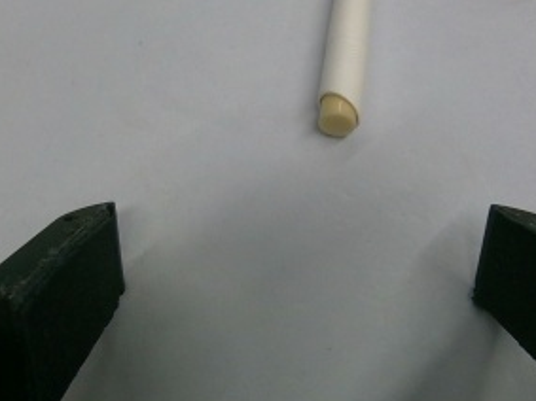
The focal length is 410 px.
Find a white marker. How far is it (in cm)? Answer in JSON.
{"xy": [347, 29], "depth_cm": 13.1}
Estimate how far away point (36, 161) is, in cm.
11.8
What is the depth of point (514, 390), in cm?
9.4
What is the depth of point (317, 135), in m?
0.123
